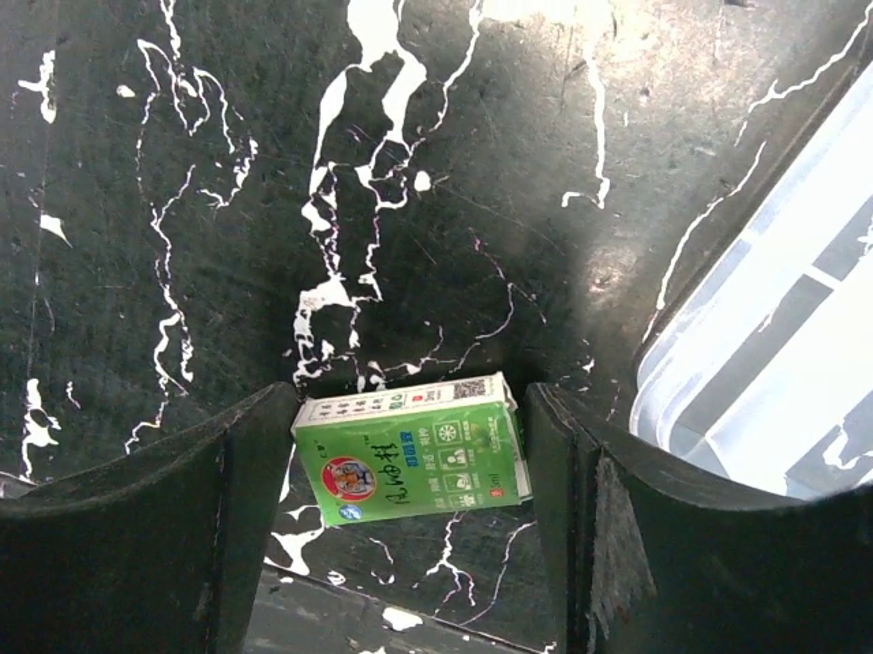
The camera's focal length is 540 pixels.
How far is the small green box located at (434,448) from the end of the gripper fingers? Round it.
2cm
